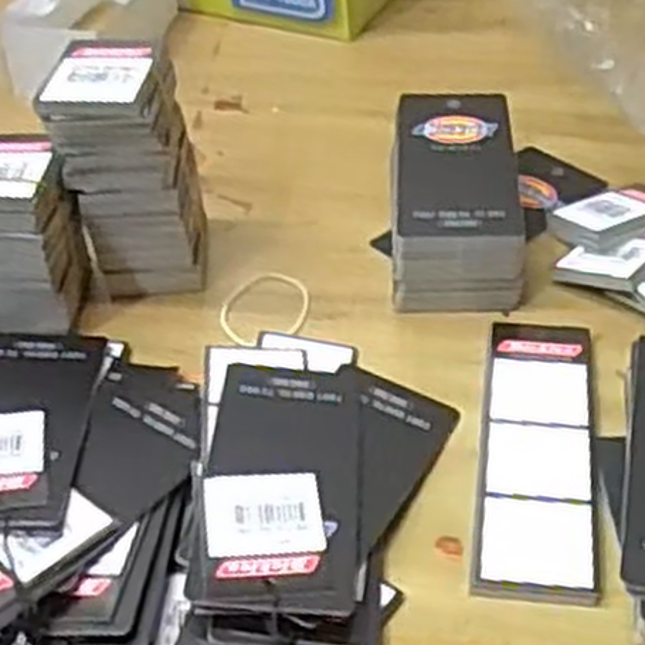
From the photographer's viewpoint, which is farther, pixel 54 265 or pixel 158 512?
pixel 54 265

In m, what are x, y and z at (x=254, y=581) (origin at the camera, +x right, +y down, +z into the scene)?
(-0.020, 0.076, 0.328)

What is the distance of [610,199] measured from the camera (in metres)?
0.48

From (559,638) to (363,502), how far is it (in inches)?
2.91

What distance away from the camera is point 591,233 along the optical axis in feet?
1.48

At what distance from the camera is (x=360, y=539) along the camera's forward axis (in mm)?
349

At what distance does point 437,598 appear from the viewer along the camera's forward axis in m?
0.34

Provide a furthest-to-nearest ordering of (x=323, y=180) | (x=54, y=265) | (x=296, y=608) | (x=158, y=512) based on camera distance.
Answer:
(x=323, y=180), (x=54, y=265), (x=158, y=512), (x=296, y=608)

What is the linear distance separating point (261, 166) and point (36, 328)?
0.491 feet

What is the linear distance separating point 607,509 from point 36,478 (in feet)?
0.60

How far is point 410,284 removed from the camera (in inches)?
17.11

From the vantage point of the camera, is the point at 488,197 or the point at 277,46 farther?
the point at 277,46

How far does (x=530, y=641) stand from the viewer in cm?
33.1

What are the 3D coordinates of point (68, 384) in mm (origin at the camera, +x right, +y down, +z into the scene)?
(-90, 22, 398)

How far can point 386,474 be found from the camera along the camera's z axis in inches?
14.67

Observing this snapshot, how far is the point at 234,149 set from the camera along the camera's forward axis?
0.54 metres

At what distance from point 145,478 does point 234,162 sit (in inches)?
8.35

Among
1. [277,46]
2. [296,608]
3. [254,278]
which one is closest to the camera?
[296,608]

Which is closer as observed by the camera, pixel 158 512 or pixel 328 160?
pixel 158 512

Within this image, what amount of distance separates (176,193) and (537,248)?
154 millimetres

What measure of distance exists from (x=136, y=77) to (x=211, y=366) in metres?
0.11

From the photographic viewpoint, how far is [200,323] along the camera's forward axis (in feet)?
1.46

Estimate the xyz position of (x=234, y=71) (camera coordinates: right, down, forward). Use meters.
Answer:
(-0.048, -0.138, 0.601)
